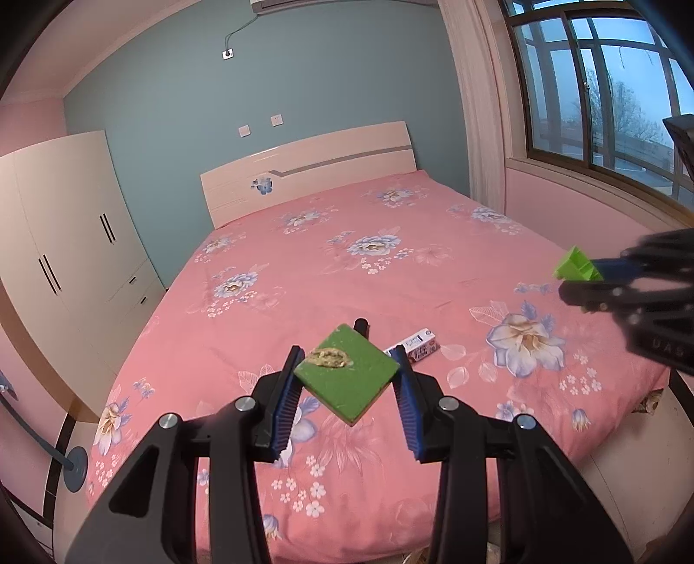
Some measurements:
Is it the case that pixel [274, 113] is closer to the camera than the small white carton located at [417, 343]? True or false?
false
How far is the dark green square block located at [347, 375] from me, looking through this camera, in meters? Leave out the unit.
0.09
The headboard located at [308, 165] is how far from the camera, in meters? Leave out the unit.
1.91
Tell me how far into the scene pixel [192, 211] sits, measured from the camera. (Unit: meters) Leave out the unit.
1.97
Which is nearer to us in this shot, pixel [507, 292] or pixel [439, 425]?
pixel [439, 425]
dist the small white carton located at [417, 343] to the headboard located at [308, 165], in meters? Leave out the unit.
1.80
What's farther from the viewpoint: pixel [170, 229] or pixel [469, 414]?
pixel [170, 229]
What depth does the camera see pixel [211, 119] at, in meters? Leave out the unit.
1.61
